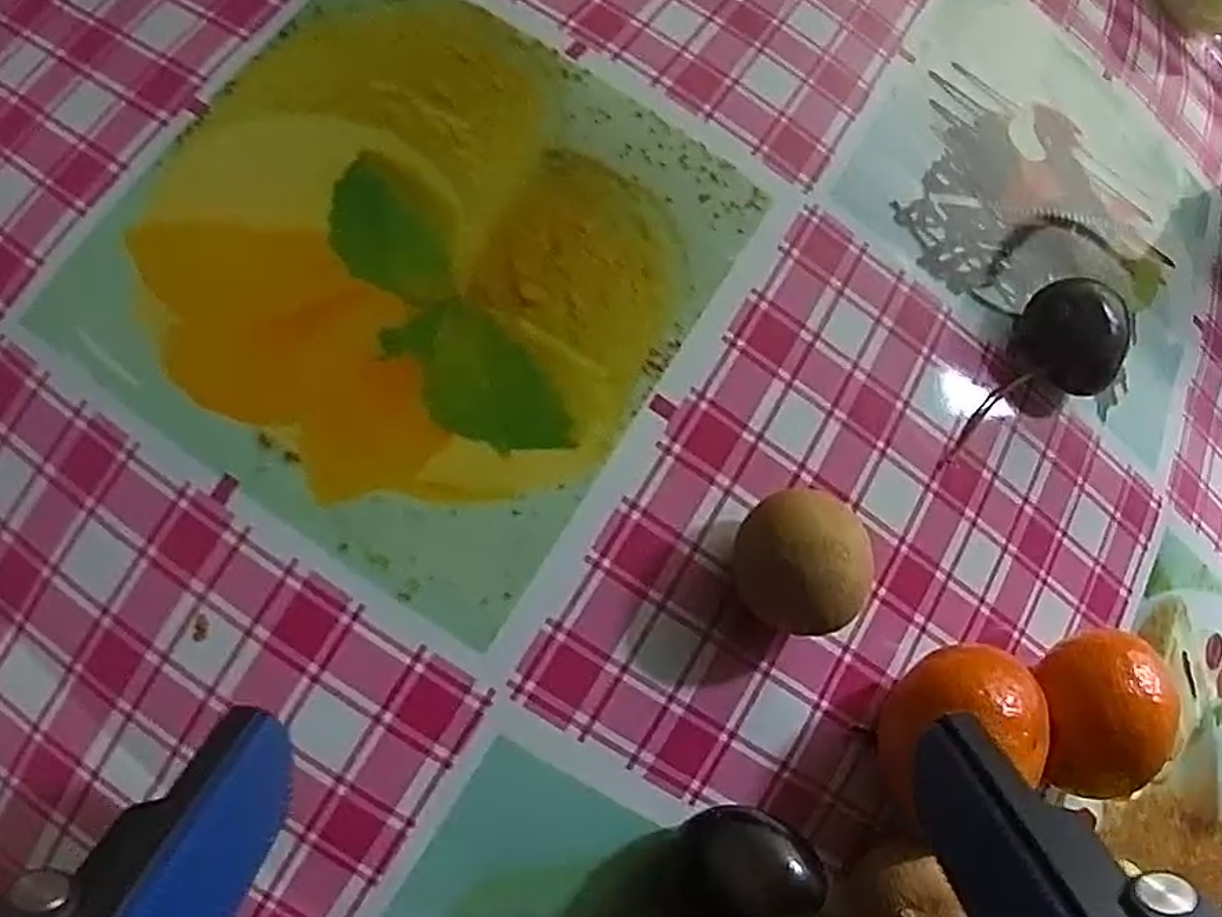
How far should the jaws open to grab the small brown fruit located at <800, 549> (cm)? 2.4
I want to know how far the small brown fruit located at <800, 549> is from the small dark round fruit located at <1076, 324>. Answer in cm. 9.0
